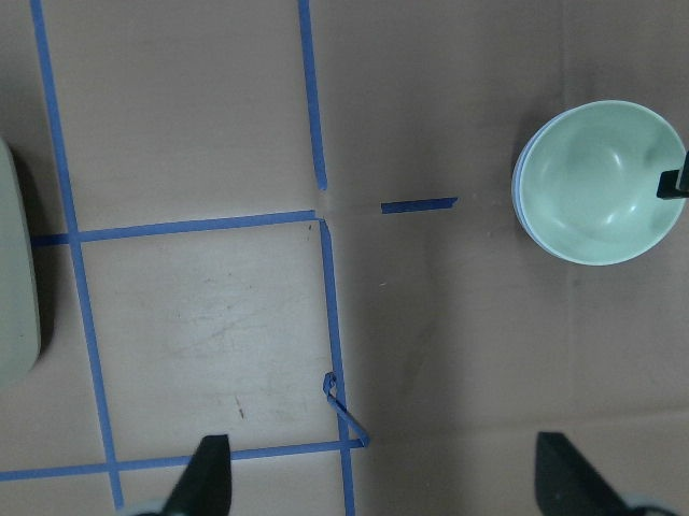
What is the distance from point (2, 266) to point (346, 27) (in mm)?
374

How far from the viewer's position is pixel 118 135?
1.524 ft

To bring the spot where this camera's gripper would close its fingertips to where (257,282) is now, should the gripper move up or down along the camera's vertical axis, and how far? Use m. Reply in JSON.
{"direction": "up", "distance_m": 0.034}

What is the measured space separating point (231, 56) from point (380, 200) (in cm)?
19.1

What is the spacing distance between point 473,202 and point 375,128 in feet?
0.389

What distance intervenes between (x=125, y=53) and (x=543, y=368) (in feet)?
1.659

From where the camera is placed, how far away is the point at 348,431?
20.22 inches

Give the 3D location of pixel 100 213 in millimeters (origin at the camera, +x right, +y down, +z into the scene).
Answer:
(-237, -42, 474)

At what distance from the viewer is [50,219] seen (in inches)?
18.63

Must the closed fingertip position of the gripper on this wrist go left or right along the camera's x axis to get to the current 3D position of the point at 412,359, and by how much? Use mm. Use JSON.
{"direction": "right", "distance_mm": 53}

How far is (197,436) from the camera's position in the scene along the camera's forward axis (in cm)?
51.0

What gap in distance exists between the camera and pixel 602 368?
511 millimetres

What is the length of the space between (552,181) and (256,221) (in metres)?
0.286

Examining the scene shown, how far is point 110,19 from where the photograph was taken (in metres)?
0.450

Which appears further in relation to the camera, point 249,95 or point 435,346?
point 435,346

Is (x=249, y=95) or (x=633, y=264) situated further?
(x=633, y=264)

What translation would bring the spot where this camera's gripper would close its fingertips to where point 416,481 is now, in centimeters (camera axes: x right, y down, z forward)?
(5.8, 17.8, 36.3)

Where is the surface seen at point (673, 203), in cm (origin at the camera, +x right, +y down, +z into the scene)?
(27.7, -4.6, 42.4)

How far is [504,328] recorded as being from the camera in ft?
1.648

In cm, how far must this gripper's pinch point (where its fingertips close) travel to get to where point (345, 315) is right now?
33.5

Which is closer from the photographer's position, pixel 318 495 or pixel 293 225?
pixel 293 225

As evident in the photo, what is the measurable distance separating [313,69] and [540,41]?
0.213 meters

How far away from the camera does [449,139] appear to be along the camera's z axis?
47.4cm

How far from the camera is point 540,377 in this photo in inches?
20.11

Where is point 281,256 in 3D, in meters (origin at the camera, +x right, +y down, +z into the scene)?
(-0.066, -0.001, 0.485)
